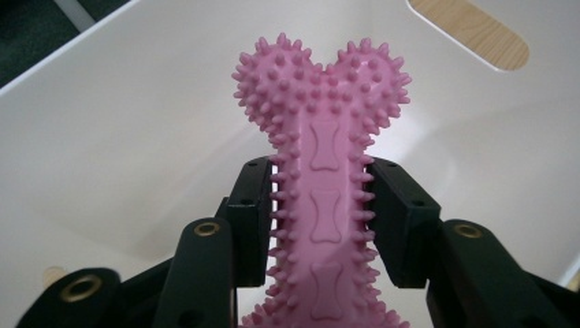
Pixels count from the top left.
**Question:** Tell me the distance from the viewpoint to the pink spiked bone toy near (322,179).
**Answer:** ~8 cm

**Question:** distance camera pixel (437,33)
**Answer:** ~19 cm

**Question:** I want to know how far pixel (37,37) is from the camera.
**Answer:** ~115 cm

**Question:** How much more distant than pixel (560,59) is pixel (422,19)?
**Answer:** ~4 cm

**Question:** Which sits further from the lens, pixel (51,156) or pixel (175,81)?
**Answer:** pixel (175,81)

